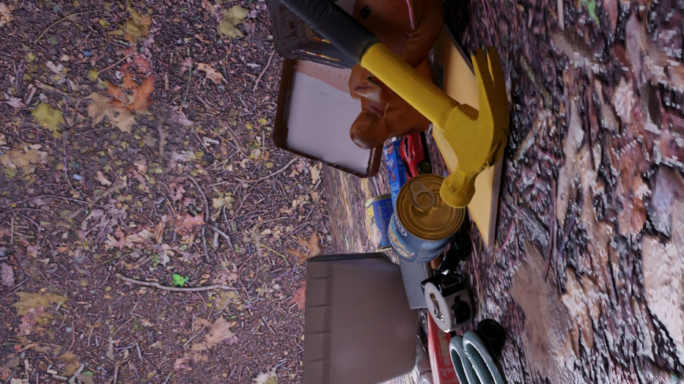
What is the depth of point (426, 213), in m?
0.73
